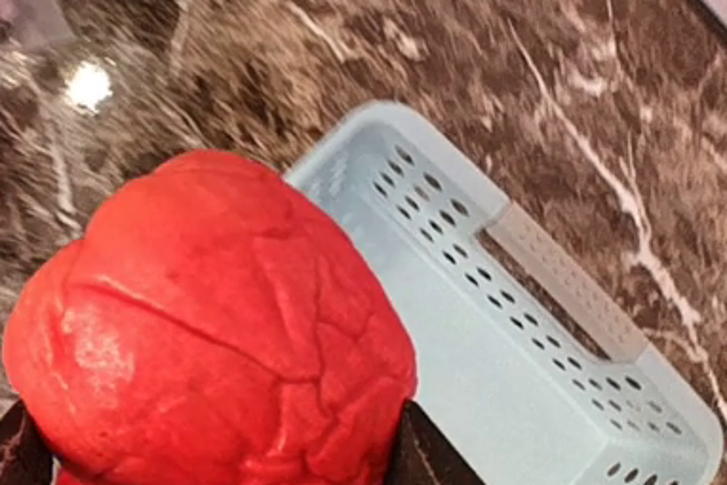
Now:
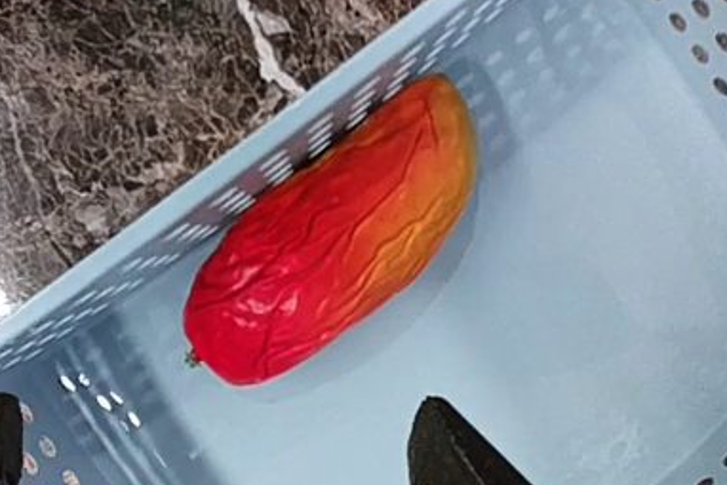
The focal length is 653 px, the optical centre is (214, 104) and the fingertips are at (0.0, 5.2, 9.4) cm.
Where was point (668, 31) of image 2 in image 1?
[424, 240]
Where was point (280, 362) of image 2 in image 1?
out of view
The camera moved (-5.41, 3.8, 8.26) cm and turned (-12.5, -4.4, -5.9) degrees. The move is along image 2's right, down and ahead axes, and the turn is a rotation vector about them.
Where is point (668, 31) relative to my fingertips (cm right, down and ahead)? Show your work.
Match in image 1: (424, 240)
Lens distortion: too large to triangulate
Depth by eye ≈ 19.9 cm
Right of the camera ≈ 16.7 cm
Down from the camera ≈ -2.7 cm
Offset = (right, down, depth) − fingertips = (16.7, -2.7, 19.9) − (0.0, 5.2, 9.4) = (16.7, -7.9, 10.5) cm
Is that point where the fingertips would close? no
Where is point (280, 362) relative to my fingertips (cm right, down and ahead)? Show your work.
Match in image 1: out of view, so can't triangulate
Depth by eye ≈ 18.1 cm
Right of the camera ≈ 1.9 cm
Down from the camera ≈ 7.6 cm
Offset = (right, down, depth) − fingertips = (1.9, 7.6, 18.1) − (0.0, 5.2, 9.4) = (1.9, 2.4, 8.7) cm
Is that point where the fingertips would close? no
